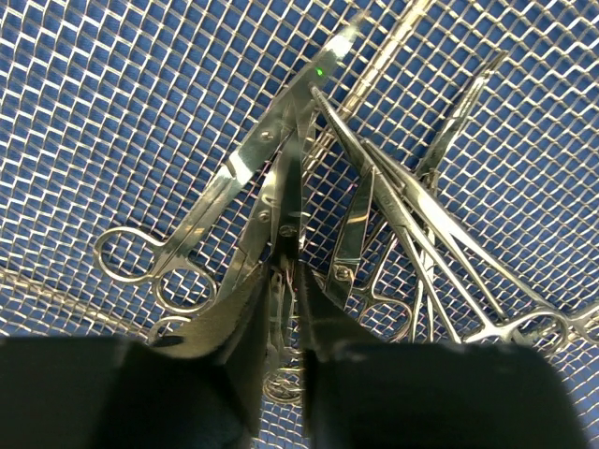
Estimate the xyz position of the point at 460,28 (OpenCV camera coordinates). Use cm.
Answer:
(5.1, -6.3, 11.4)

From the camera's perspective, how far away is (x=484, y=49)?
0.117 meters

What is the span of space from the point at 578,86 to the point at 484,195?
0.046 m

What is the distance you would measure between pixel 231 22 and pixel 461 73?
76mm

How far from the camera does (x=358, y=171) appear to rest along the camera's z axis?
0.133 meters

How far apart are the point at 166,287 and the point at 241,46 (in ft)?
0.336

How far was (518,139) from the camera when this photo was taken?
0.427 ft

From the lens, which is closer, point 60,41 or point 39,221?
point 60,41

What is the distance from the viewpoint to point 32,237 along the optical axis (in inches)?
5.82

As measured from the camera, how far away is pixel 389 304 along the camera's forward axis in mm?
165

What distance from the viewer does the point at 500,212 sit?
143mm

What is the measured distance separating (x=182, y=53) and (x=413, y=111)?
7.8cm

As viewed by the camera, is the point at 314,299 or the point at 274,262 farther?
the point at 274,262

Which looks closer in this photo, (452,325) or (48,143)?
(48,143)

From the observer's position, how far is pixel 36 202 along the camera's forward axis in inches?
5.54

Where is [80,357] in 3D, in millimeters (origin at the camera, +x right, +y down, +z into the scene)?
(-19, 11, 32)

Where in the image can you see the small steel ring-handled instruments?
(402, 215)

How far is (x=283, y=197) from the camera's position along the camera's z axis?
0.135m
